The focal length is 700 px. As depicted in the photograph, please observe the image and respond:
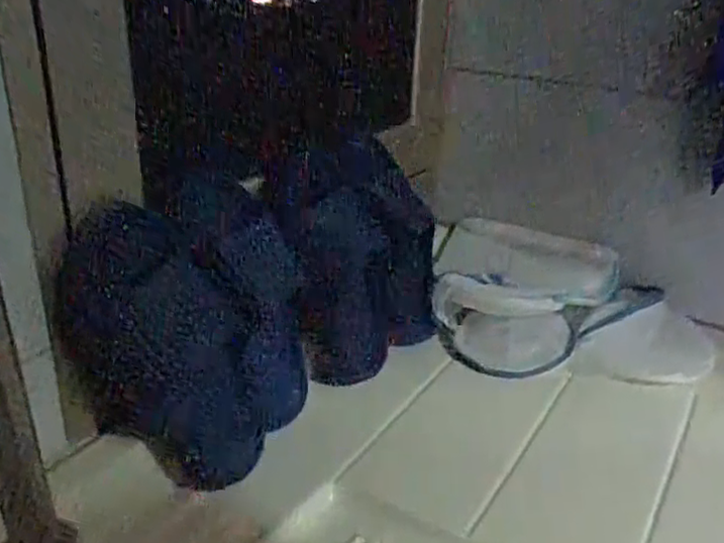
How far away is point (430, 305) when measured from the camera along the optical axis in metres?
0.842

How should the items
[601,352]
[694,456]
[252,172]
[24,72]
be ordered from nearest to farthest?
[24,72], [252,172], [694,456], [601,352]

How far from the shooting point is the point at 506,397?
798 millimetres

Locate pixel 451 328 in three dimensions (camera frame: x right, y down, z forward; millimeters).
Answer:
(109, 69, 846)

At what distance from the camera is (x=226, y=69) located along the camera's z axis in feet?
1.691

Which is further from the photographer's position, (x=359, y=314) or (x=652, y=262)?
(x=652, y=262)

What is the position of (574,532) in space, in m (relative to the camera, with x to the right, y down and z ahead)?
(0.243, 0.299, 0.797)

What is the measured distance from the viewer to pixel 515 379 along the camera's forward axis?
31.81 inches

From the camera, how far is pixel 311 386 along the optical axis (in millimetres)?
782

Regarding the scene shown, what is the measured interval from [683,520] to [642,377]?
0.156m

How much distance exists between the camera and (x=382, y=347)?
827mm

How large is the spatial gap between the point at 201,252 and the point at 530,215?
0.451 meters

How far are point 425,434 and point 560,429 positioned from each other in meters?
0.151

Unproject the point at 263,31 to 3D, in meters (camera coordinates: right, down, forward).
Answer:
(-0.069, -0.167, 0.488)

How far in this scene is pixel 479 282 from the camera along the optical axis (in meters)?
0.849

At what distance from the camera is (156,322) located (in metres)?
0.675

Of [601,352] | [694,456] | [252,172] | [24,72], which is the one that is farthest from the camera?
[601,352]

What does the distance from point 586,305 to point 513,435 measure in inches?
7.37

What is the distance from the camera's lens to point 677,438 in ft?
2.461

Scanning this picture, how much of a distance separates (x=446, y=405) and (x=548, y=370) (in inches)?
5.05

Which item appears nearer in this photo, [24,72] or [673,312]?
[24,72]

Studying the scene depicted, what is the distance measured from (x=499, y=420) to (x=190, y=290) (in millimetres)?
373

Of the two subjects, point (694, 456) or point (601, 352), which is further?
point (601, 352)
